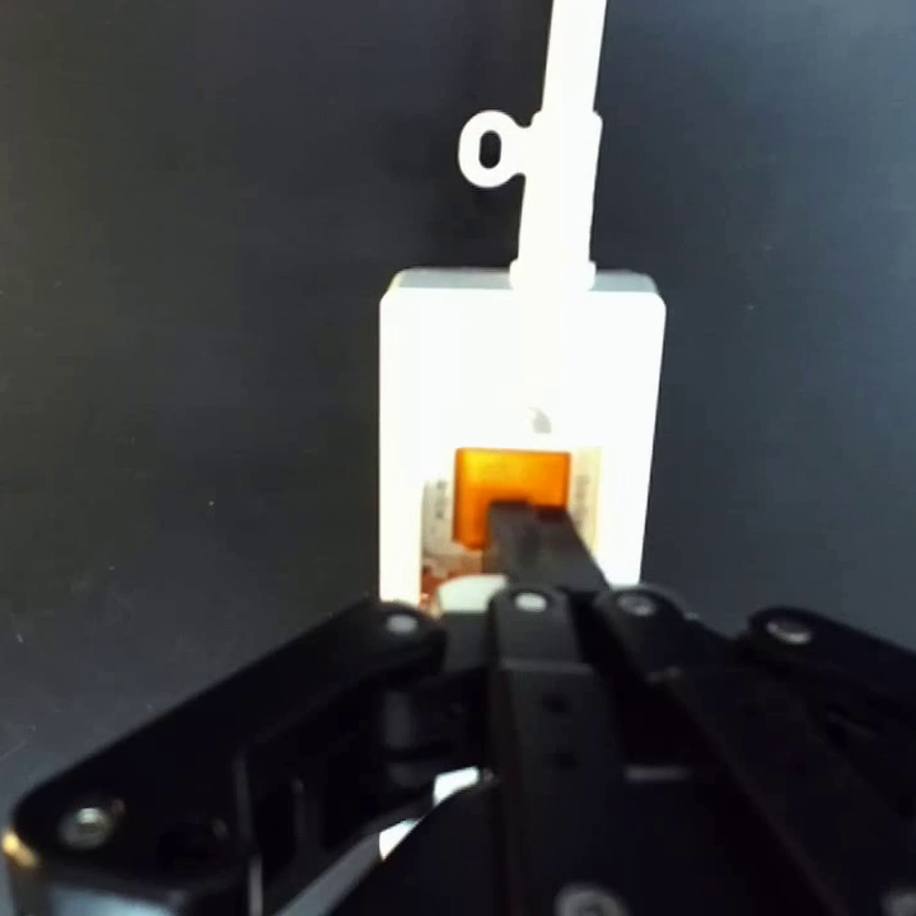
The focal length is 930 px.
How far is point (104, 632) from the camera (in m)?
0.245
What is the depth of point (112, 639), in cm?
24.5
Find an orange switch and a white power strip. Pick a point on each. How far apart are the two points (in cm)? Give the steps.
Orange switch: pixel (509, 478), depth ≈ 17.4 cm
White power strip: pixel (454, 364), depth ≈ 17.1 cm
Offset across the image ≈ 2.3 cm
Depth offset = 17.4 - 17.1 = 0.3 cm
Distance = sqrt(offset across the image^2 + depth offset^2) = sqrt(2.3^2 + 0.3^2) = 2.3 cm
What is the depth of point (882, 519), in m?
0.203
